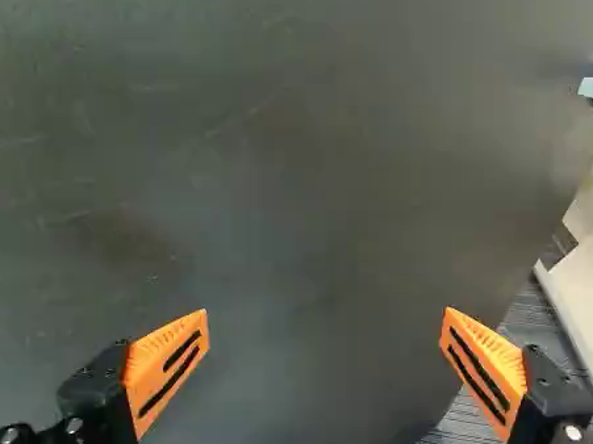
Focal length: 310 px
[INFO] depth of the spot at pixel (24,150) (mm): 151
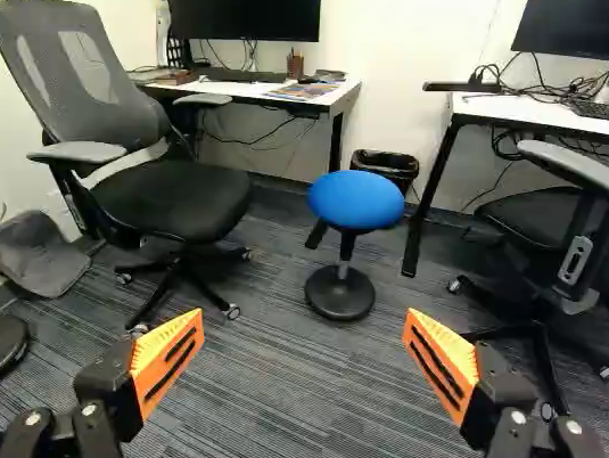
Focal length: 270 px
[INFO] depth of the carpet seen at (290,425) (mm): 821
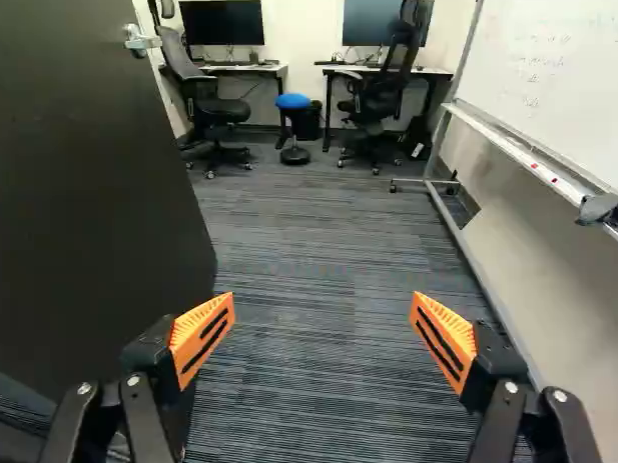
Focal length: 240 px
[INFO] depth of the spot at pixel (160,112) (mm): 842
